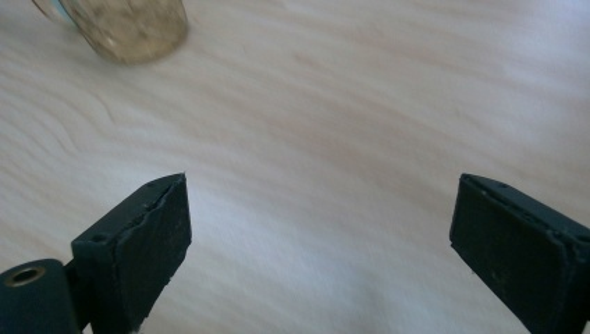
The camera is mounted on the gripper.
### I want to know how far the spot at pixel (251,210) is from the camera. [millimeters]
about 156 mm

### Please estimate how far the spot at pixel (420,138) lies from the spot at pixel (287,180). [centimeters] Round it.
about 9 cm

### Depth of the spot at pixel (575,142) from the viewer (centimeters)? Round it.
about 18 cm

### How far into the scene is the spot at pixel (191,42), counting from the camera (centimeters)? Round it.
about 22 cm

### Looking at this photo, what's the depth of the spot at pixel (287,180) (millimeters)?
about 166 mm

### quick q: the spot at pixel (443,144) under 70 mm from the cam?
nope

